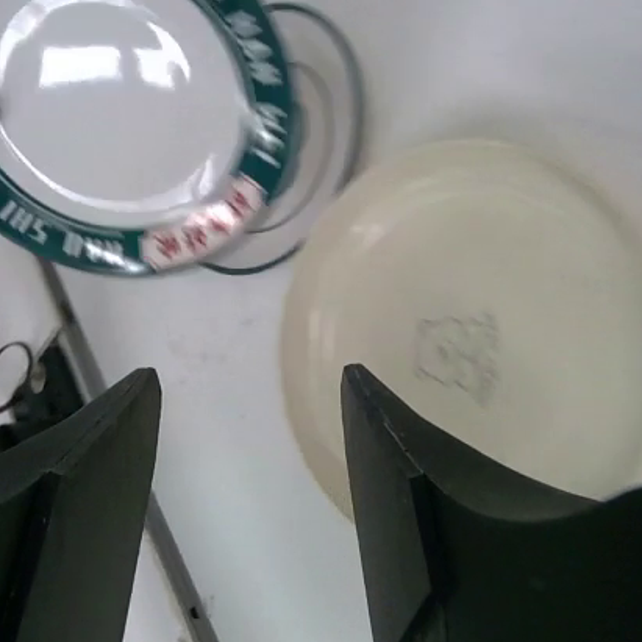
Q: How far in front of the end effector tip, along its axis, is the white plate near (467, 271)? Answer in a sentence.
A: Along where the gripper points, the separation between its tips and the white plate near (467, 271) is 4.8 in.
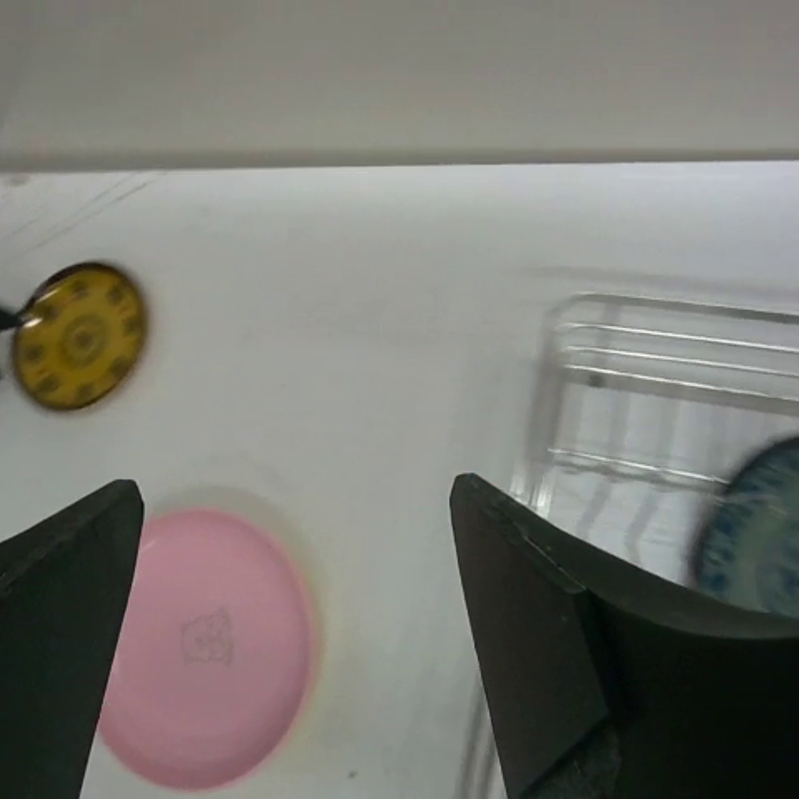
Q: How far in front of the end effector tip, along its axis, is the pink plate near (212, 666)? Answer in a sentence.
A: Along where the gripper points, the separation between its tips and the pink plate near (212, 666) is 3.3 in.
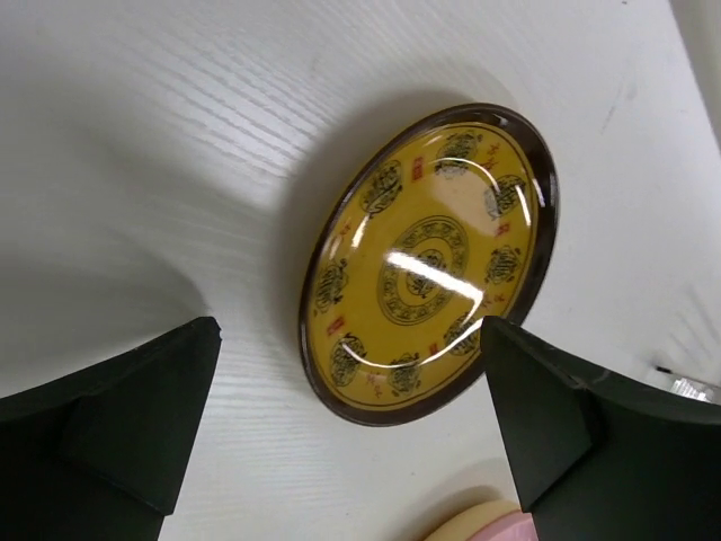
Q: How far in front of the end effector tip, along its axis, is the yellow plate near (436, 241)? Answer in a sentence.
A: Along where the gripper points, the separation between its tips and the yellow plate near (436, 241) is 2.2 in.
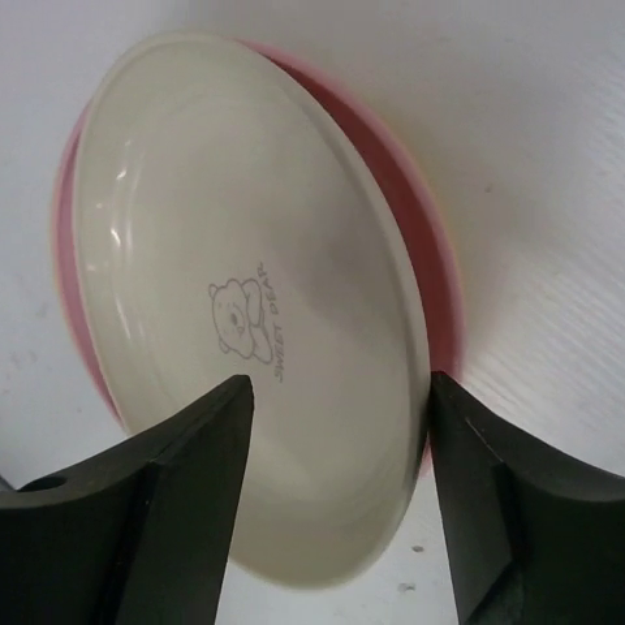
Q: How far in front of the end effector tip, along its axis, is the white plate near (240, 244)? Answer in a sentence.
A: Along where the gripper points, the separation between its tips and the white plate near (240, 244) is 2.8 in.
